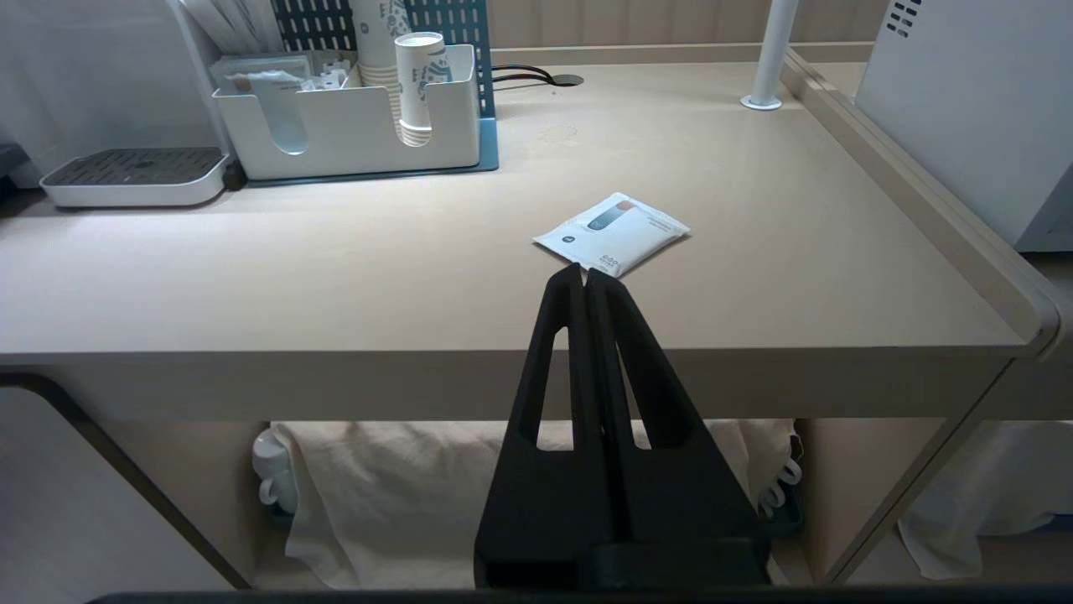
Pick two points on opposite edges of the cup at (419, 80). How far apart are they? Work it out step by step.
True size ≈ 5.9 cm
Endpoints: (399, 82), (451, 77)
Size in the image = √((451 − 399)² + (82 − 77)²) = 52 px
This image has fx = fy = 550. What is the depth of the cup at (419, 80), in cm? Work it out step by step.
Depth = focal length × true size ÷ size in the image = 550 × 5.9 ÷ 52 = 62.4 cm
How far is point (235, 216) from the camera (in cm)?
60.8
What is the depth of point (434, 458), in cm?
77.6
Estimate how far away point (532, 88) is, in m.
0.888
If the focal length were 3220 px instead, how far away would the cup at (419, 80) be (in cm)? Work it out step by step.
Depth = focal length × true size ÷ size in the image = 3220 × 5.9 ÷ 52 = 365.3 cm
